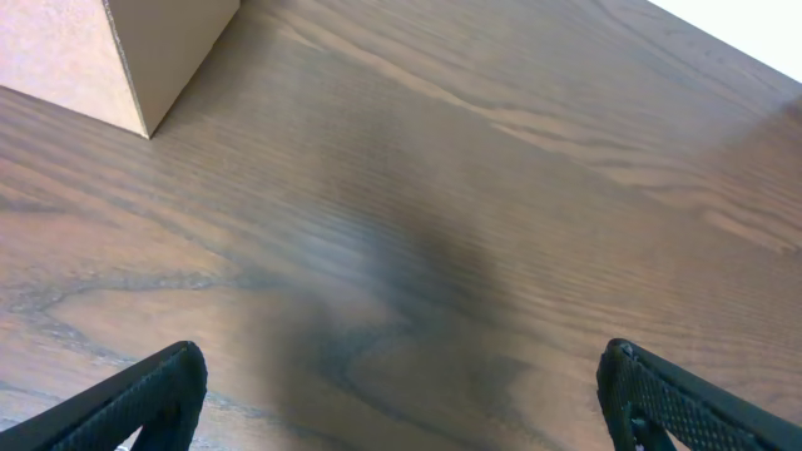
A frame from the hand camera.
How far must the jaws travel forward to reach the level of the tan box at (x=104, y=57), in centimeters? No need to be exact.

13 centimeters

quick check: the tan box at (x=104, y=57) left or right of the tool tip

Left

